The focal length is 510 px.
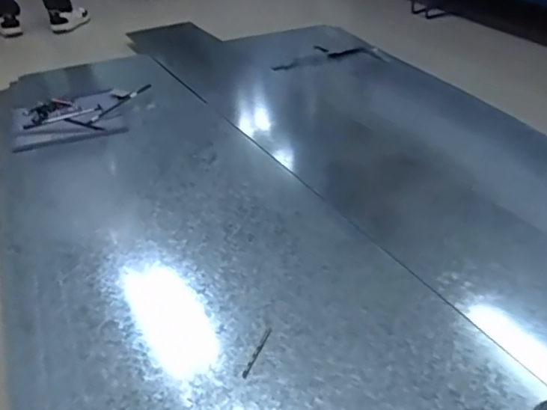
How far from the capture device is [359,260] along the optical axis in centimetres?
96.6

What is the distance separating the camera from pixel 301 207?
1.123 meters

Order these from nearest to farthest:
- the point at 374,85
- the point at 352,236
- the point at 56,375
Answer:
the point at 56,375 < the point at 352,236 < the point at 374,85

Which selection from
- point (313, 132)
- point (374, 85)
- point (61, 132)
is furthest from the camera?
point (313, 132)

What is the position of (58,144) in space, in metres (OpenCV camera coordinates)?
(-0.570, -0.160, 1.363)

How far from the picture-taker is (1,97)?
1.664m

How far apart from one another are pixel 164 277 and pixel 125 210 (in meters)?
0.255

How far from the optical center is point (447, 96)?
5.605ft

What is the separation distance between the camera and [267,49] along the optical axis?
2.013 meters

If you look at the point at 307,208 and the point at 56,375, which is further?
the point at 307,208

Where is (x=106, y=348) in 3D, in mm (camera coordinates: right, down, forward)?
(-270, 232, 832)

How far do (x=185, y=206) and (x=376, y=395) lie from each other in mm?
589

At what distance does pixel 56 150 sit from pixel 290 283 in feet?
2.549

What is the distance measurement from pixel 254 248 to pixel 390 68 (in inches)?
43.08

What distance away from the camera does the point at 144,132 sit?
139.9 centimetres

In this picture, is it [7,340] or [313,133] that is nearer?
[7,340]

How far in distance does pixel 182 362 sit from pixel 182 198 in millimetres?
450

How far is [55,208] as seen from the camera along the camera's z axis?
1123 millimetres

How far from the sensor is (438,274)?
936 millimetres

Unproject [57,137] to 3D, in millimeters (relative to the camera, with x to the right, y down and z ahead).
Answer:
(-586, -184, 1396)

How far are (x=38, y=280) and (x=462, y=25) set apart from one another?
6.951 feet

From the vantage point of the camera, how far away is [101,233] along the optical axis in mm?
1059

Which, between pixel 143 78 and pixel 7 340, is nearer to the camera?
pixel 7 340
